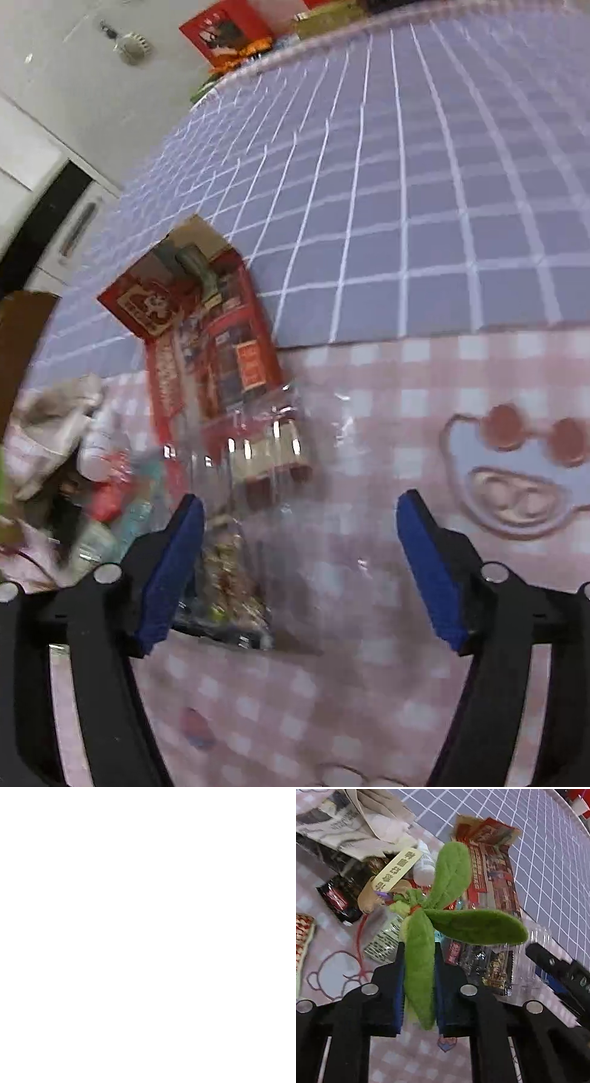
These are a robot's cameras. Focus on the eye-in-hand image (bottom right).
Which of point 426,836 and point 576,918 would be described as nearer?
point 426,836

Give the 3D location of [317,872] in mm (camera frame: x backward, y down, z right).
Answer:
(-174, -57, -120)

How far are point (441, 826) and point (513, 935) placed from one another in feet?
0.666

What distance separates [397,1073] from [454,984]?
148 mm

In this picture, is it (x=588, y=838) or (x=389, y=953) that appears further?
(x=588, y=838)

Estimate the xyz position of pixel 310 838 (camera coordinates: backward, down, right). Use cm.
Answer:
(-13.4, -7.5, -10.6)

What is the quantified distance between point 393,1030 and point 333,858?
154mm

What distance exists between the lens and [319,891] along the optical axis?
6.70 inches

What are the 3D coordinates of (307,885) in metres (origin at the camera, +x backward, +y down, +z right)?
(-0.167, -0.042, -0.126)

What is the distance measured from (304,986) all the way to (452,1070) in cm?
16.7

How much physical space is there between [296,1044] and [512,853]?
0.371 m

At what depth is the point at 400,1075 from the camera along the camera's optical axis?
6.80 inches

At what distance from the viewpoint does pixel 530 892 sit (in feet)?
1.085

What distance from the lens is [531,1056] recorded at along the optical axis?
2.39 inches

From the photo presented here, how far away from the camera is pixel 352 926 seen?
18.3cm

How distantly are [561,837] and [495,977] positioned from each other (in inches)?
19.52

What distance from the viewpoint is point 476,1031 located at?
0.219 feet

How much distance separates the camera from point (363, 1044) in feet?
0.193

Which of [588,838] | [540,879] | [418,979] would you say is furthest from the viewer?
[588,838]

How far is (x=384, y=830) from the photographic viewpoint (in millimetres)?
205

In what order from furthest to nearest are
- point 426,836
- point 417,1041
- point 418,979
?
point 426,836 → point 417,1041 → point 418,979

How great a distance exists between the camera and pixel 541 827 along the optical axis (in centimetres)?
43.9

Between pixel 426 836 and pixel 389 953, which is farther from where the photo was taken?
pixel 426 836
